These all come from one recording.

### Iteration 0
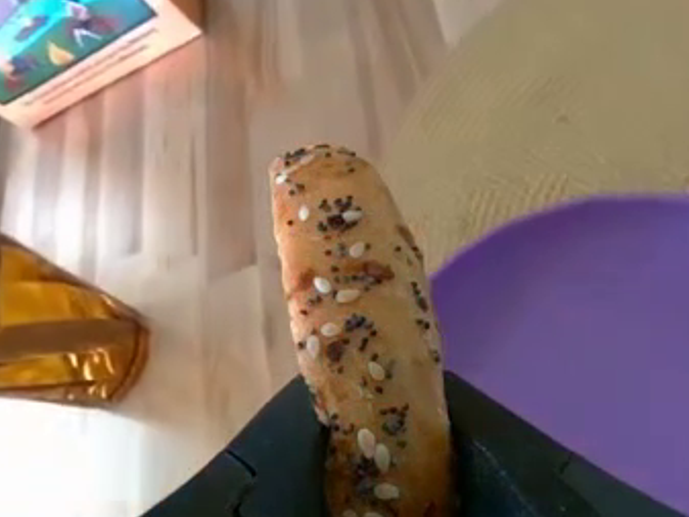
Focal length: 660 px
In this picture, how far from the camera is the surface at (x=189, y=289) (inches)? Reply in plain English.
The surface at (x=189, y=289) is at a depth of 16 in.


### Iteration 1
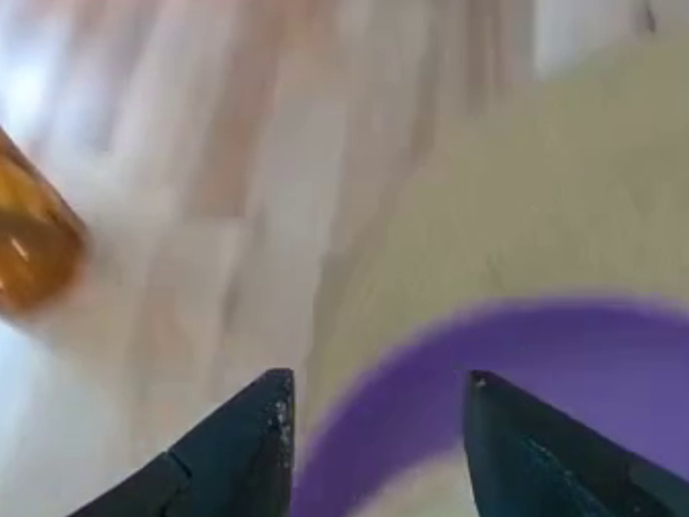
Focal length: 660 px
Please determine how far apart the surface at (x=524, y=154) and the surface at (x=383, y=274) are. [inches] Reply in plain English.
The straight-line distance between the surface at (x=524, y=154) and the surface at (x=383, y=274) is 3 in.

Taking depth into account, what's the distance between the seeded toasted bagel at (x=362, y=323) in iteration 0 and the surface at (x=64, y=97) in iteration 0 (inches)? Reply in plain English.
From the seeded toasted bagel at (x=362, y=323) in iteration 0 to the surface at (x=64, y=97) in iteration 0 it is 20 in.


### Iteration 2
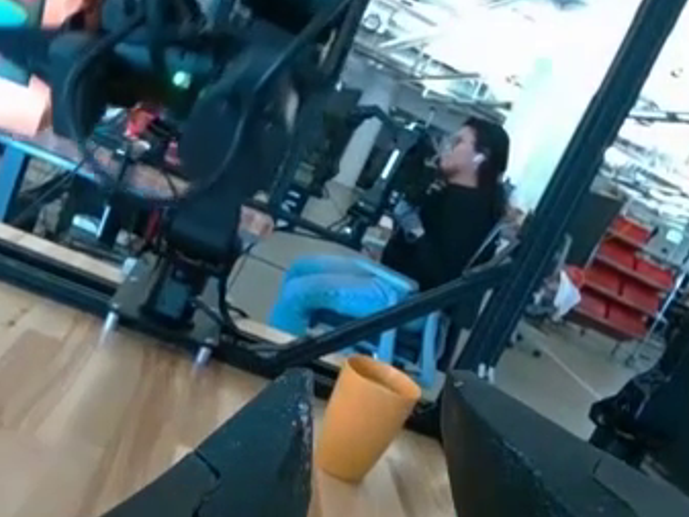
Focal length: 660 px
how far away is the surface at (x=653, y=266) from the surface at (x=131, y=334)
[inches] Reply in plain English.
The distance from the surface at (x=131, y=334) to the surface at (x=653, y=266) is 205 in.

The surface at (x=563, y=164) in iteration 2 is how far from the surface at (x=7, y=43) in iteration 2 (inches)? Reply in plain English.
From the surface at (x=7, y=43) in iteration 2 to the surface at (x=563, y=164) in iteration 2 it is 22 in.

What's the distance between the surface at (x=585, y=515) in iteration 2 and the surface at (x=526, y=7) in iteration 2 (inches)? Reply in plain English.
A straight line from the surface at (x=585, y=515) in iteration 2 to the surface at (x=526, y=7) in iteration 2 would be 224 in long.

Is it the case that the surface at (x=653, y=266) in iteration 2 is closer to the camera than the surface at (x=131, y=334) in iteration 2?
No.

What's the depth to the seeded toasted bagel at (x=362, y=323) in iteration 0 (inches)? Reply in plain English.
The seeded toasted bagel at (x=362, y=323) in iteration 0 sits 3 in from the camera.

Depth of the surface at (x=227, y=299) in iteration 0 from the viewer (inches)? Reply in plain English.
The distance from the camera to the surface at (x=227, y=299) in iteration 0 comes out to 15 in.

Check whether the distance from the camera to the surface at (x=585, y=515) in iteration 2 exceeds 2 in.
Yes.

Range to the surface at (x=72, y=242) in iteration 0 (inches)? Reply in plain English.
Relative to the camera, the surface at (x=72, y=242) in iteration 0 sits at a depth of 19 in.

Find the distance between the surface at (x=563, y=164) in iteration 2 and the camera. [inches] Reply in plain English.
In camera coordinates, the surface at (x=563, y=164) in iteration 2 has a depth of 30 in.

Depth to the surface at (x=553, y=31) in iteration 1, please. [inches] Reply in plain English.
The surface at (x=553, y=31) in iteration 1 lies at roughly 13 in from the camera.

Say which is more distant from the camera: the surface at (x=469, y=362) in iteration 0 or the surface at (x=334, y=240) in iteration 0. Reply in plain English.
From the camera's viewpoint, the farther of the surface at (x=469, y=362) in iteration 0 and the surface at (x=334, y=240) in iteration 0 is the surface at (x=469, y=362) in iteration 0.

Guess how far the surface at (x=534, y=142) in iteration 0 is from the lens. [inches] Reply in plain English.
The surface at (x=534, y=142) in iteration 0 has a depth from the camera of 12 in.

